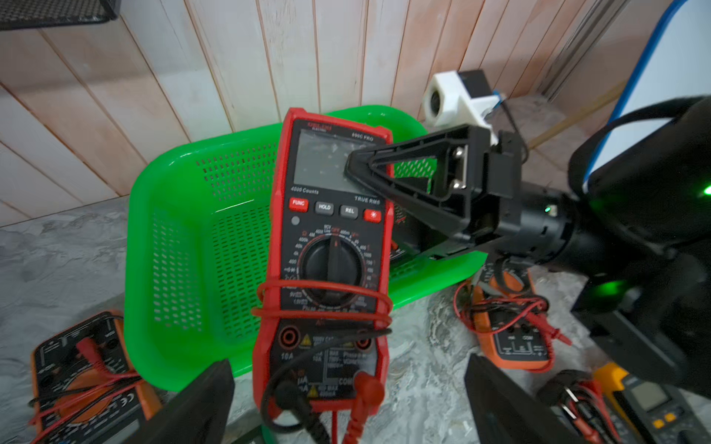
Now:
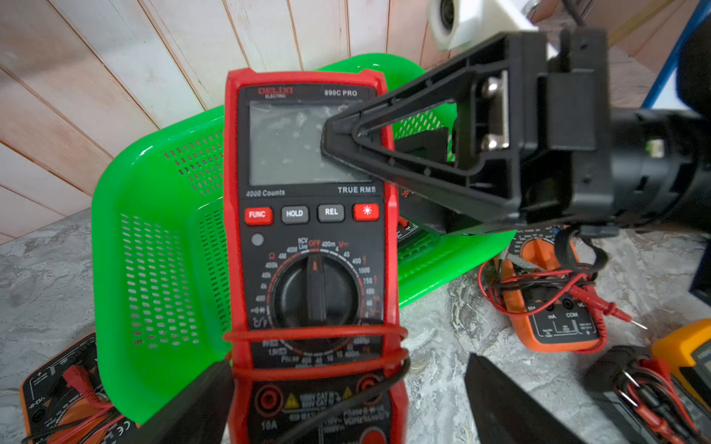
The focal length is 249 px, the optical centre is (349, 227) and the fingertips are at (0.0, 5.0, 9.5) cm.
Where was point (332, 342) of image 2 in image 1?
[341, 300]
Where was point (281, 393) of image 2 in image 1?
[299, 333]
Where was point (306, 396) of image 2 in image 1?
[317, 338]
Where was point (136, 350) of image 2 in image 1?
[155, 326]
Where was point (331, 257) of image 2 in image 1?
[346, 242]
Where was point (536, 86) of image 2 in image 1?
[483, 157]
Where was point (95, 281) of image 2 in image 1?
[128, 260]
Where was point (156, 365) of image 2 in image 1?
[169, 343]
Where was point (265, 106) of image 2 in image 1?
[311, 134]
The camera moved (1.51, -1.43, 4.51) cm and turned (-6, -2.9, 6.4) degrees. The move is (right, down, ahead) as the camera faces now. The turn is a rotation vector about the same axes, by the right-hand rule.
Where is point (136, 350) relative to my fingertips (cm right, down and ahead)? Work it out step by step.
In image 1: (155, 326)
Lens distortion: small
With the camera's turn undone = (155, 326) rotated by (6, 2.9, -6.4) degrees = (191, 313)
Disparity in x = 191 - 136 = 55 px
Pixels from centre = 191 - 349 = -158 px
Depth = (focal length * move right - pixels from centre * move ahead) / disparity = (249 * 1.51 - (-158) * 4.51) / 55 = (375.99 - (-712.58)) / 55 = 1088.57 / 55 = 19.8 cm
Right of the camera ~ -17.0 cm
Down from the camera ~ 9.2 cm
Offset = (right, down, depth) - fingertips = (-17.0, 9.2, 19.8) - (0.0, 5.0, 9.5) = (-17.0, 4.2, 10.3) cm
Between the fingers? no
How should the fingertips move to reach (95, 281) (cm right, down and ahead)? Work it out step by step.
In image 1: (128, 260)
Lens distortion: small
With the camera's turn undone = (128, 260) rotated by (6, 2.9, -6.4) degrees = (155, 255)
Disparity in x = 155 - 95 = 60 px
Pixels from centre = 155 - 349 = -194 px
Depth = (focal length * move right - pixels from centre * move ahead) / disparity = (249 * 1.51 - (-194) * 4.51) / 60 = (375.99 - (-874.94)) / 60 = 1250.93 / 60 = 20.8 cm
Right of the camera ~ -21.2 cm
Down from the camera ~ 4.2 cm
Offset = (right, down, depth) - fingertips = (-21.2, 4.2, 20.8) - (0.0, 5.0, 9.5) = (-21.2, -0.8, 11.3) cm
Between the fingers? no
